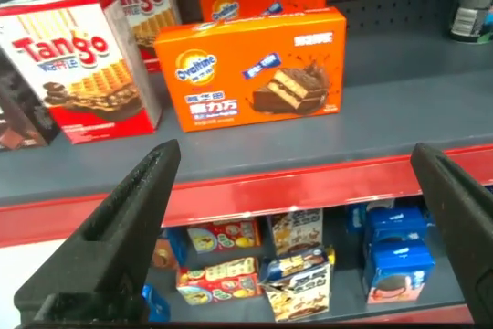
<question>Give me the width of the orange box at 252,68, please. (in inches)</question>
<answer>Roughly 4.0 inches.</answer>
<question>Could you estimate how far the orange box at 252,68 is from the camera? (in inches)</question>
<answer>Roughly 11.2 inches.</answer>
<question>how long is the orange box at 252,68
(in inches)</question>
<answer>Roughly 6.7 inches.</answer>
